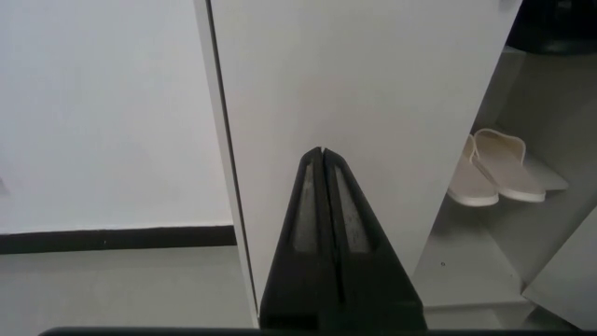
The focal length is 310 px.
When the point at [395, 220] and the point at [264, 139] are compared by camera distance, the farther is the point at [395, 220].
When the point at [38, 249] and the point at [258, 19] are compared by camera distance, the farther is the point at [38, 249].
When the point at [434, 287] and the point at [255, 244] are compared by camera distance, the farther is the point at [434, 287].
The point at [557, 217] sits 44.7 cm from the camera.
